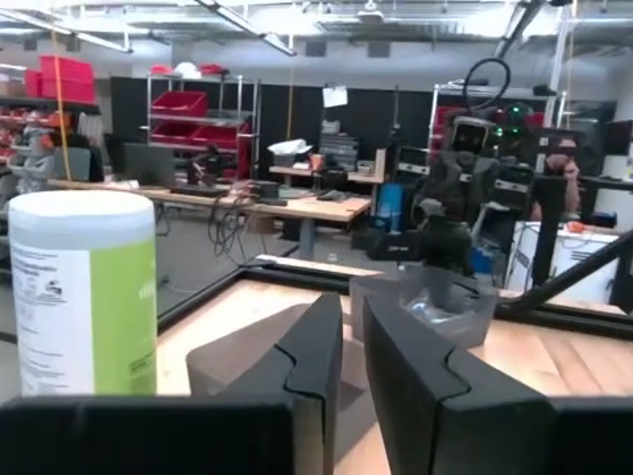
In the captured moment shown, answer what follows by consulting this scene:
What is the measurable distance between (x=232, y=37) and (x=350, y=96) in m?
1.515

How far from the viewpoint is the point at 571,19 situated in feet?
13.809

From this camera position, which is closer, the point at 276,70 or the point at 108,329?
the point at 108,329

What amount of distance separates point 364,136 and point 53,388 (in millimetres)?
4309

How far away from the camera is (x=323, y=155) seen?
4095mm

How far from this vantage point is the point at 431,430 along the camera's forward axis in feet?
0.200

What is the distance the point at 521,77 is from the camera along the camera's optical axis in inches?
174.98

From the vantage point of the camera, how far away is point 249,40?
4739 millimetres

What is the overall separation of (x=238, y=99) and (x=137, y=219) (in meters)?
4.603

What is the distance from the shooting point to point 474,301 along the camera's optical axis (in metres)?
0.667

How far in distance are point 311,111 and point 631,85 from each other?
124.74 inches

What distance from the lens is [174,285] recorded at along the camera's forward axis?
10.491 ft

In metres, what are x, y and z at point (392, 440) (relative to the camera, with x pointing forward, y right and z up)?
(0.082, 0.015, -0.039)

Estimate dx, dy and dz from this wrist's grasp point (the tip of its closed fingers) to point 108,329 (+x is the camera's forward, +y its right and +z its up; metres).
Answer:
(0.225, -0.174, -0.052)

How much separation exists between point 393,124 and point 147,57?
9.516 feet

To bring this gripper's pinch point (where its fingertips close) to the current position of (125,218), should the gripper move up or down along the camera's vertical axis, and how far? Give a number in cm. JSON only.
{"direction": "up", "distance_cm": 3.5}

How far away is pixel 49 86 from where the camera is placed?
2.501 m

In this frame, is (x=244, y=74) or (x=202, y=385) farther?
(x=244, y=74)

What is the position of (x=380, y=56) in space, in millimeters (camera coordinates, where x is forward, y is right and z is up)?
(4595, 686, 1948)

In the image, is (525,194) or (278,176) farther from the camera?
(278,176)

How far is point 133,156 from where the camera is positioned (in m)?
2.618

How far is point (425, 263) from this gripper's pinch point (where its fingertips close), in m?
0.651

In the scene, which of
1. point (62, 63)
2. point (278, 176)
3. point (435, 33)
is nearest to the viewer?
point (62, 63)

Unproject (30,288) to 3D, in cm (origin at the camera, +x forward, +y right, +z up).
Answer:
(31.5, -21.3, -3.8)

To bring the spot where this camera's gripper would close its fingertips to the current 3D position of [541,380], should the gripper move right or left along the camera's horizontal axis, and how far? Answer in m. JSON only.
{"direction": "right", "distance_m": 0.275}

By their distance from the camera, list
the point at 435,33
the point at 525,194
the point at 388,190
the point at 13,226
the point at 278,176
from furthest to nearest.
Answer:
the point at 435,33
the point at 278,176
the point at 388,190
the point at 525,194
the point at 13,226

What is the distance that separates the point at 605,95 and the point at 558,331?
4615 millimetres
